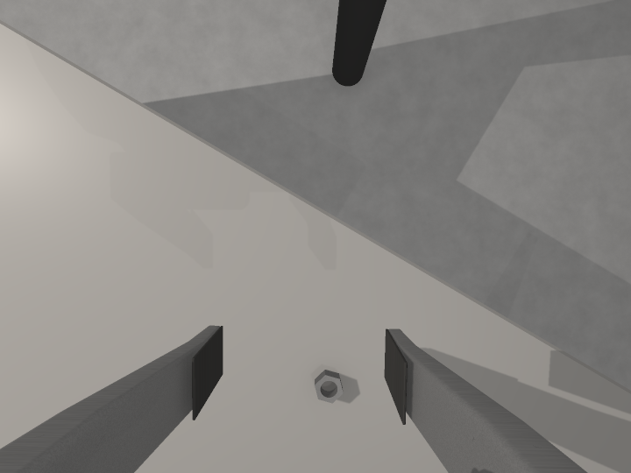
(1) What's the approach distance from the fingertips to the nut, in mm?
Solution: 73mm more.
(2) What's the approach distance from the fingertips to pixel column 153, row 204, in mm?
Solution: 78mm more.
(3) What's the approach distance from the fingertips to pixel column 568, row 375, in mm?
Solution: 80mm more.
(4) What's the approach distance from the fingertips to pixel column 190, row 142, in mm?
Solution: 79mm more.
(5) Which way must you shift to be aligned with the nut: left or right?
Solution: right
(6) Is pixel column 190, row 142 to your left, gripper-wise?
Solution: yes
